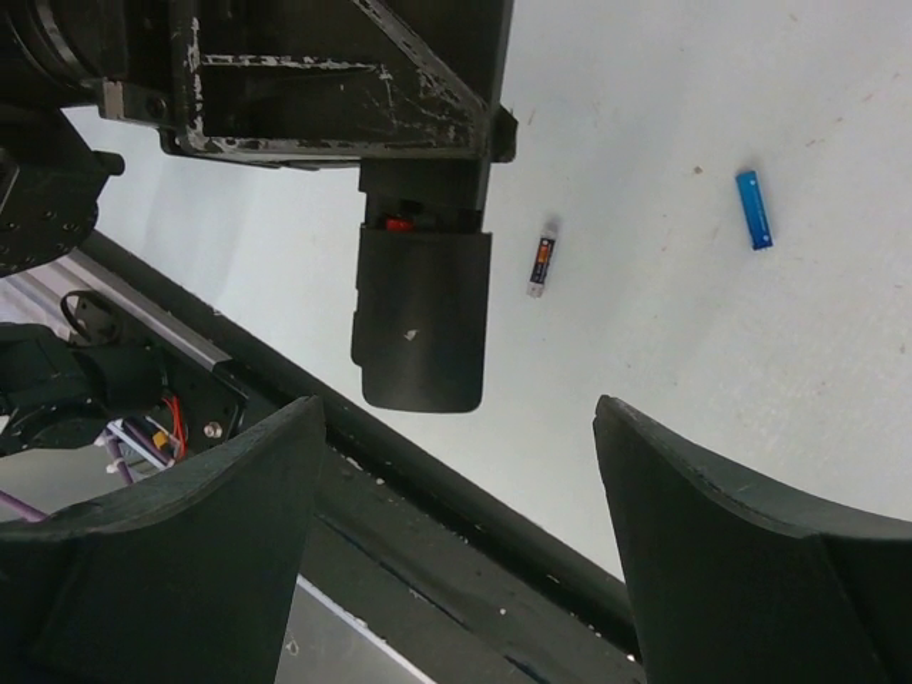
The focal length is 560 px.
Input: how much further does the gripper need to advance to be level with the blue battery
Output: Roughly 7.0 in.
Input: gripper to the blue battery: go left or go right?
Output: Right.
